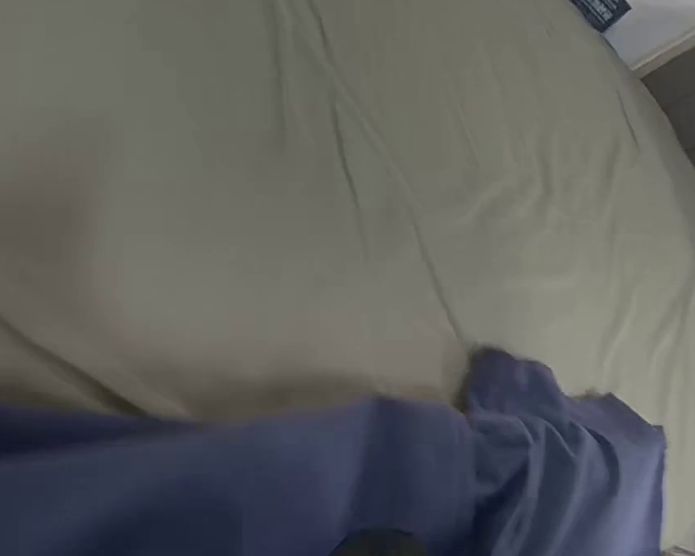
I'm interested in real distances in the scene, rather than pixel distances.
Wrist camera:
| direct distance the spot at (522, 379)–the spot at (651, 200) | 22.1 inches |
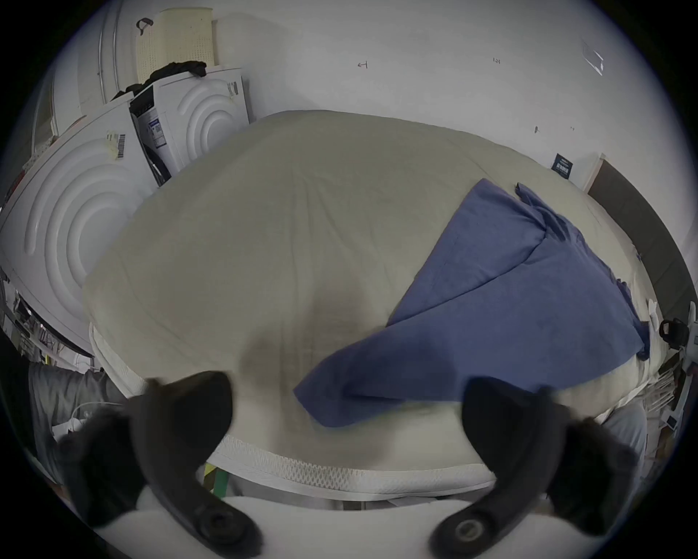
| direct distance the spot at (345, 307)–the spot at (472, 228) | 8.5 inches |
